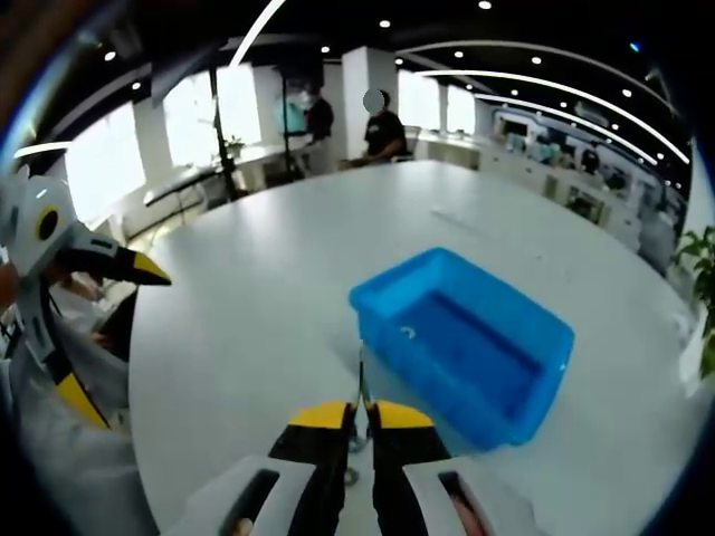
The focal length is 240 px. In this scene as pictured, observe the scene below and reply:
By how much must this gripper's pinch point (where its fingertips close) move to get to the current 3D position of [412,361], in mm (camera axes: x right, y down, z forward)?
(33, -7, 33)

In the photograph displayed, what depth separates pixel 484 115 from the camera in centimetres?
404.1

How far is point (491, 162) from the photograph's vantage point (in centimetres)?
198.8

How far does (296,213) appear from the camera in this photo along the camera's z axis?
475 millimetres

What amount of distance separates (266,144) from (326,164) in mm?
1873

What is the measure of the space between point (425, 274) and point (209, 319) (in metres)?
0.255

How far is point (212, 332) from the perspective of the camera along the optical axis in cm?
22.6

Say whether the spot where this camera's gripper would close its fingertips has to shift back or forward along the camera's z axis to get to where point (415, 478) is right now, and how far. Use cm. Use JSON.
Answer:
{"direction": "back", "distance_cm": 8.1}

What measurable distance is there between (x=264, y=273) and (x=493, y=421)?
31.1cm

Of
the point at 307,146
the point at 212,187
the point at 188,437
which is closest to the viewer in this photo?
the point at 188,437

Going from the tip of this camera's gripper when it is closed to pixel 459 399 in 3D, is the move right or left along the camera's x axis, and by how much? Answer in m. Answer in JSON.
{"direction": "right", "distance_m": 0.060}

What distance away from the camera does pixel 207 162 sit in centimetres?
58.4

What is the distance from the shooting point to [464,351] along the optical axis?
200 millimetres

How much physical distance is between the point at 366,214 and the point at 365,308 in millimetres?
313

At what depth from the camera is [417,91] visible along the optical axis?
333.9cm

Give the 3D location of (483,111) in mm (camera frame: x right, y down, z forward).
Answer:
(2945, -4178, 3957)

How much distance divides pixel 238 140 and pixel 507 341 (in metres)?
3.045

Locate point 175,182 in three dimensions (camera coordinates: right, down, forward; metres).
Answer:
(-0.609, -0.337, 0.547)

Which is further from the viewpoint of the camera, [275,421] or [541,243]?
[541,243]

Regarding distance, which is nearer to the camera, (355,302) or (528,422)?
(528,422)

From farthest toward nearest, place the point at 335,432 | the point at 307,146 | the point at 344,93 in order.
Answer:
the point at 344,93, the point at 307,146, the point at 335,432

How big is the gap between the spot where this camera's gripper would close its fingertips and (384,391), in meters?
0.059

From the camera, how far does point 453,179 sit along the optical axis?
706mm

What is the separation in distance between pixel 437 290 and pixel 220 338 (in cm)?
24.7

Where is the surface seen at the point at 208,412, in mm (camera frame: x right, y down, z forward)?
(-133, 112, 153)

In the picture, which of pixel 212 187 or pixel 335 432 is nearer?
pixel 335 432

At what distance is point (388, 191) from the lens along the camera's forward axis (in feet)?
1.886
